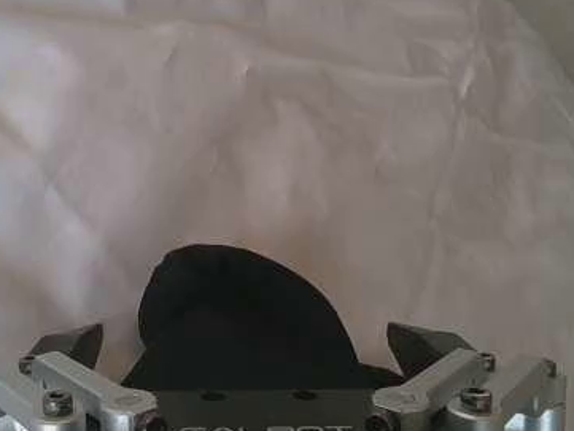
Prompt: What is the distance between the camera and point (215, 252)?
[A] 245 mm
[B] 769 mm
[C] 434 mm
[D] 138 mm
Response: [A]

Prompt: What is the distance between the camera and point (414, 315)?
[A] 354 mm
[B] 720 mm
Response: [A]

Prompt: What is the distance between the camera and point (180, 193)?
[A] 1342 mm
[B] 260 mm
[C] 450 mm
[D] 777 mm
Response: [B]

Prompt: What is the distance between the camera and point (145, 277)?
[A] 230 mm
[B] 121 mm
Response: [A]

